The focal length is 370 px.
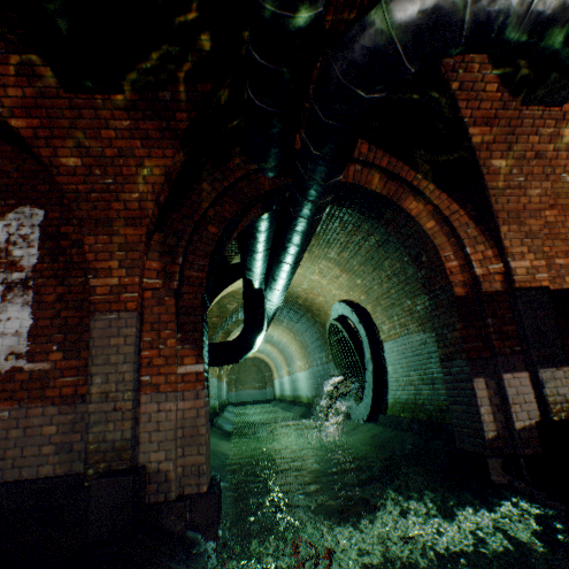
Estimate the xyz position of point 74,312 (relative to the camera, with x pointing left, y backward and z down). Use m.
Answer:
(2.32, -4.10, 0.31)

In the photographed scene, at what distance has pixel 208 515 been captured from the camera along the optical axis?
367 centimetres

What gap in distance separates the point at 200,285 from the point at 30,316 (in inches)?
72.0

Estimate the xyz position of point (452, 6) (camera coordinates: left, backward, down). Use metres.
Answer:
(-1.17, -2.52, -1.94)

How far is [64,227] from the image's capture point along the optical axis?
4.35m

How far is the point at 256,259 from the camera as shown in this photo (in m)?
7.94

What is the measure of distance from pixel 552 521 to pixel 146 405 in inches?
155

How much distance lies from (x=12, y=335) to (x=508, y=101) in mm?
6161

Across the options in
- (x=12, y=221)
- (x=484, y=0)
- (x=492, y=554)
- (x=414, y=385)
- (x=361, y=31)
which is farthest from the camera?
(x=414, y=385)

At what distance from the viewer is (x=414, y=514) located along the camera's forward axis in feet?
14.1

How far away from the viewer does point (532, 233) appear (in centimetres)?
477

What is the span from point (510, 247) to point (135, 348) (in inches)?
185

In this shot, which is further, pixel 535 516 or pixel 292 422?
pixel 292 422

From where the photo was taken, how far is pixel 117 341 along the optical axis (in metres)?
3.88

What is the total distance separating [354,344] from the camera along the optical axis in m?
9.54

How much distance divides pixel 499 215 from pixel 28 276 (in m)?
5.73

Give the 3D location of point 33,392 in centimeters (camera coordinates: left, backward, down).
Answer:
(258, -384, 111)

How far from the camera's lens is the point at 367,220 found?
22.9 feet

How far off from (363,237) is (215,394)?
13.6 meters

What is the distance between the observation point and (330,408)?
46.0 feet

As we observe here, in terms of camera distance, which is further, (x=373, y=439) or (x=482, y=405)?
(x=373, y=439)

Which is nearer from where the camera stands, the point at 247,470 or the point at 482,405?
the point at 482,405

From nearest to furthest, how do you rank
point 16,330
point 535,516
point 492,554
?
point 492,554 → point 535,516 → point 16,330
